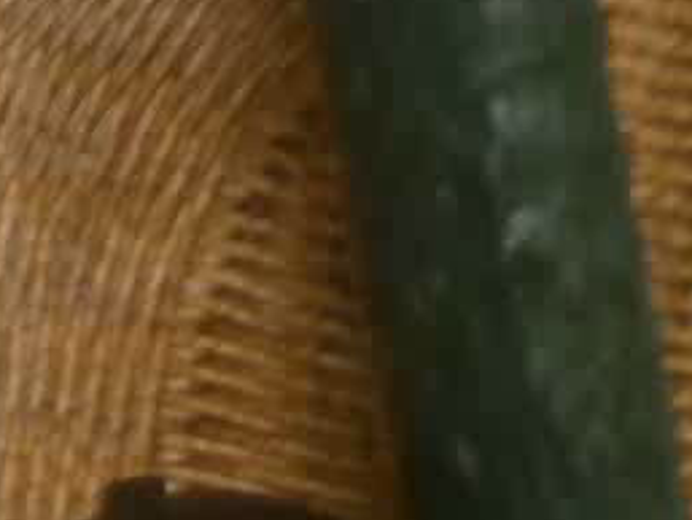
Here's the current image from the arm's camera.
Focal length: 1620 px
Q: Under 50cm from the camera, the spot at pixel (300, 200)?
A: yes
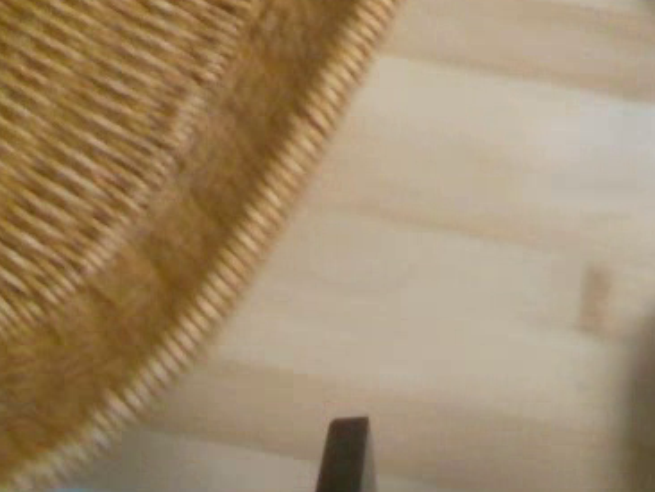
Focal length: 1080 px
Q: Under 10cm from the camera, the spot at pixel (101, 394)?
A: no
